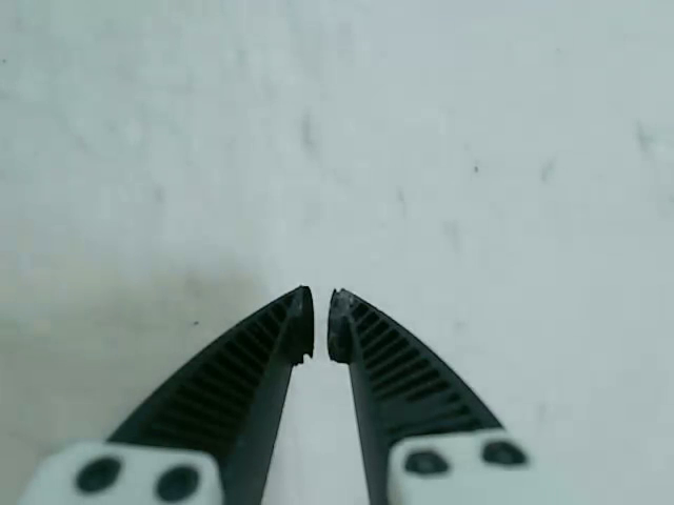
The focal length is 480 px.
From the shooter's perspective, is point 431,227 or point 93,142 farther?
point 431,227

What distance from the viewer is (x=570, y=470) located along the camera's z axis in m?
0.183

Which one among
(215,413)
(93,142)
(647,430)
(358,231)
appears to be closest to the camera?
(215,413)

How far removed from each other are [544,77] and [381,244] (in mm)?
107

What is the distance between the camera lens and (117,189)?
139 mm

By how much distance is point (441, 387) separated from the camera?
0.093m

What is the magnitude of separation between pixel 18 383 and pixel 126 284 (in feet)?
0.118

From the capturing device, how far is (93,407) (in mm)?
130

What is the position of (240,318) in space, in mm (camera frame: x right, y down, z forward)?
(-28, 23, 146)

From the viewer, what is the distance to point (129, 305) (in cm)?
13.6

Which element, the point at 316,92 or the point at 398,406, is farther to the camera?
the point at 316,92

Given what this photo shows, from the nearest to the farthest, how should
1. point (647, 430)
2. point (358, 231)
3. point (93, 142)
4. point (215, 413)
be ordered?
point (215, 413) < point (93, 142) < point (358, 231) < point (647, 430)

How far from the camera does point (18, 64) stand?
0.134 metres

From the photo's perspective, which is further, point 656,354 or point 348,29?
point 656,354

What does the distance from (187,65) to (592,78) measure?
0.173 metres

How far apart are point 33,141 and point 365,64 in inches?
4.31

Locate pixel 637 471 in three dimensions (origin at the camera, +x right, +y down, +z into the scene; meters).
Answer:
(0.126, 0.093, 0.195)

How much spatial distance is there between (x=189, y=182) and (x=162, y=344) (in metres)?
0.049

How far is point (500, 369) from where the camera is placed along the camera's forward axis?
17.8 cm

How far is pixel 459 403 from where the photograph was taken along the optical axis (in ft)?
0.292

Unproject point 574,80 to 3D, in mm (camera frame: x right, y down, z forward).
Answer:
(106, -71, 209)

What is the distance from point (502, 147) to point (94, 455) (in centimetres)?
17.2

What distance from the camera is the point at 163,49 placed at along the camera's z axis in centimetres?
14.8
